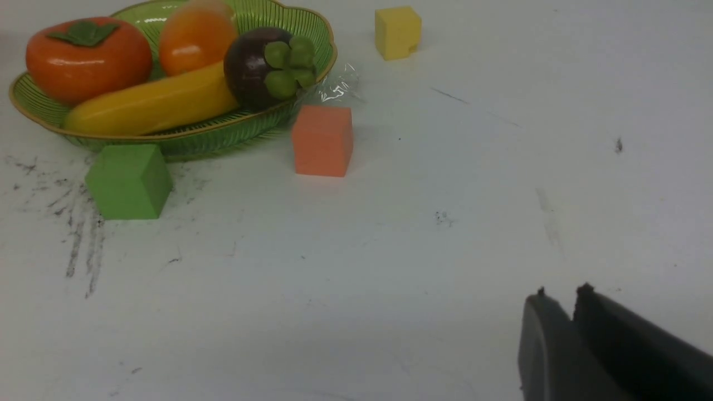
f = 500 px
**Question:** Tell me how wide the mangosteen at <268, 63> is. Measure in cm. Format: JSON
**Answer:** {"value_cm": 6.9}

**Question:** What depth would a depth sensor at the camera report for the mangosteen at <268, 63> in cm? Format: JSON
**Answer:** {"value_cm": 35.5}

